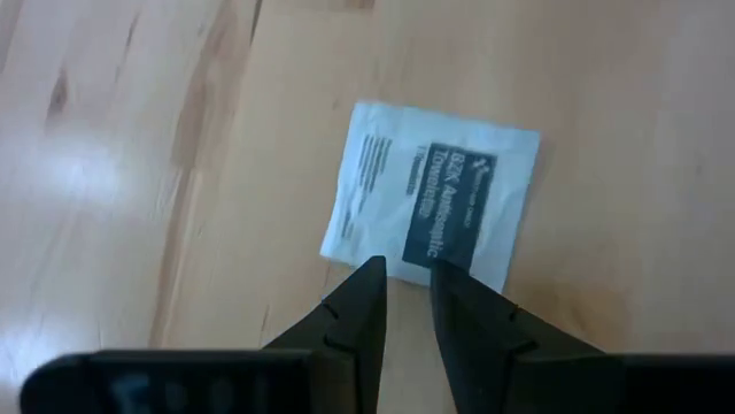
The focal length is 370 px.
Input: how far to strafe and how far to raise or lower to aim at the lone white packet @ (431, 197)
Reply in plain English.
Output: That's 1 centimetre to the right and 2 centimetres up.
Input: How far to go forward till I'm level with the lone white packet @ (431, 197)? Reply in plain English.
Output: About 1 centimetre.
